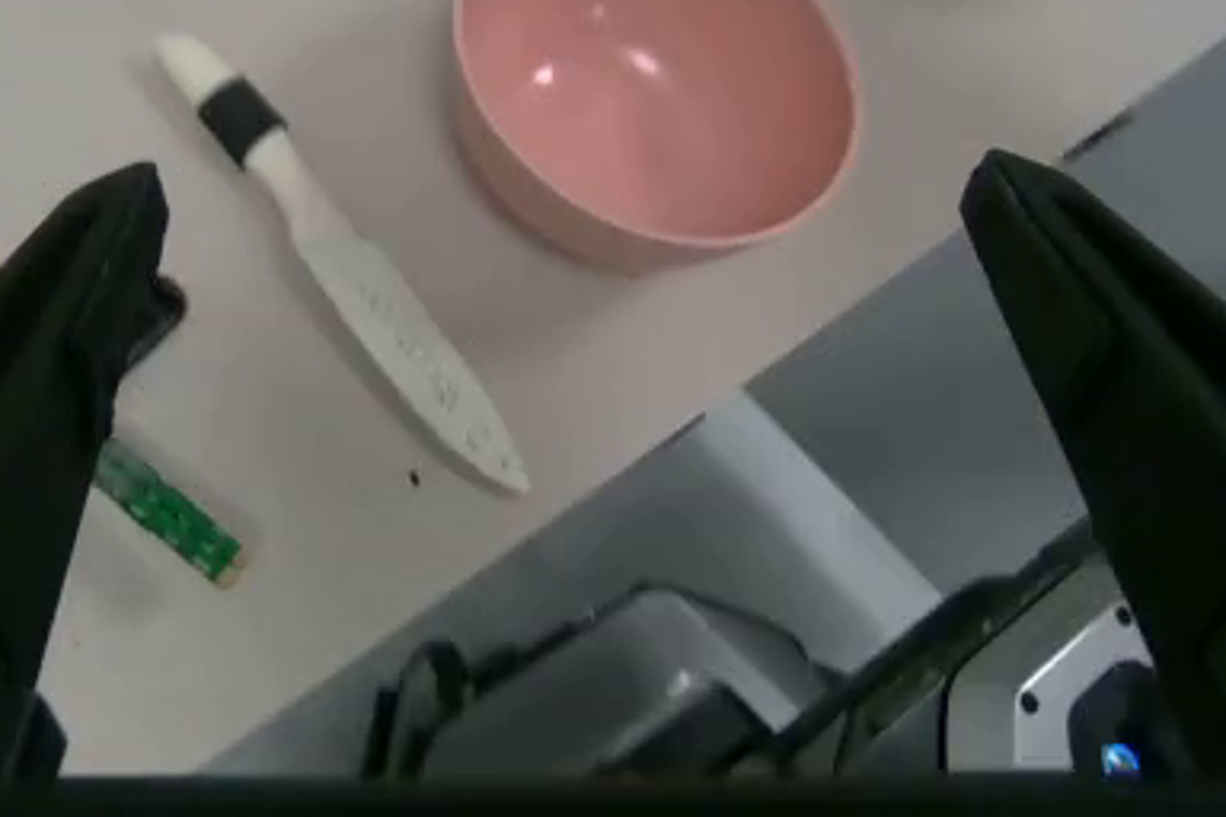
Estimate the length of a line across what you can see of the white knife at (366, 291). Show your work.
True size ≈ 20.3 cm
Edges: (174, 35), (517, 492)
Apparent size = √((517 − 174)² + (492 − 35)²) = 571 px
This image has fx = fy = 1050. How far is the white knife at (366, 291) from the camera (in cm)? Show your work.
Depth = focal length × true size ÷ apparent size = 1050 × 20.3 ÷ 571 = 37.3 cm
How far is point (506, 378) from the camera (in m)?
0.37
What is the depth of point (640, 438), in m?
0.37
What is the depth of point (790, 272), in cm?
42.1
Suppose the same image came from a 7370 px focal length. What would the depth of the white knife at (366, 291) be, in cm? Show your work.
Depth = focal length × true size ÷ apparent size = 7370 × 20.3 ÷ 571 = 262.0 cm
